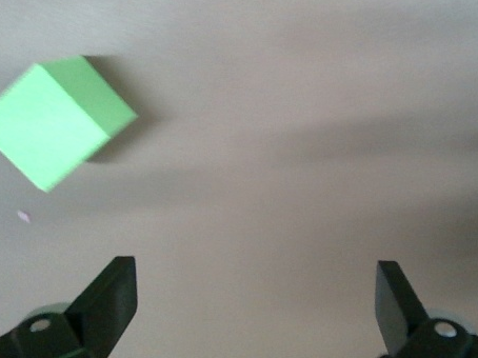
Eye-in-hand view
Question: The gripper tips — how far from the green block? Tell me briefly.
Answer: From the fingertips, the distance to the green block comes to 18cm.

